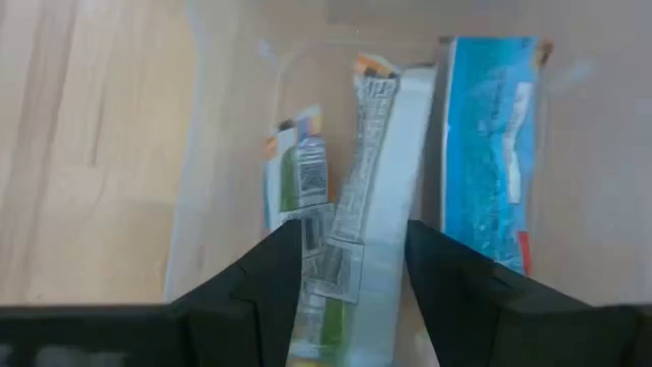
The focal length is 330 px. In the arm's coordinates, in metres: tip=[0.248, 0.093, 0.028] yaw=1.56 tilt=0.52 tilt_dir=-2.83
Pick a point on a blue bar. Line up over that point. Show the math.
Blue bar: pixel (489, 153)
Spot straight below the gripper: (365, 236)
Gap right in the image ≈ 0.047 m
Gap up in the image ≈ 0.032 m
Image right, in the arm's axes = (cos(yaw), sin(yaw)) = (cos(1.56), sin(1.56)) = (0.011, 1.000)
Image up, in the arm's axes = (-sin(yaw), cos(yaw)) = (-1.000, 0.011)
Move = gap right × image right + gap up × image up = 0.047 × (0.011, 1.000) + 0.032 × (-1.000, 0.011) = (-0.031, 0.047) m
Goal = tip + move = (0.248, 0.093) + (-0.031, 0.047) = (0.217, 0.140) m
Distance to move = √((-0.031)² + 0.047²) = 0.056 m
Lined up before the move (within 0.02 m)? 0.056 ≥ 0.02, so no
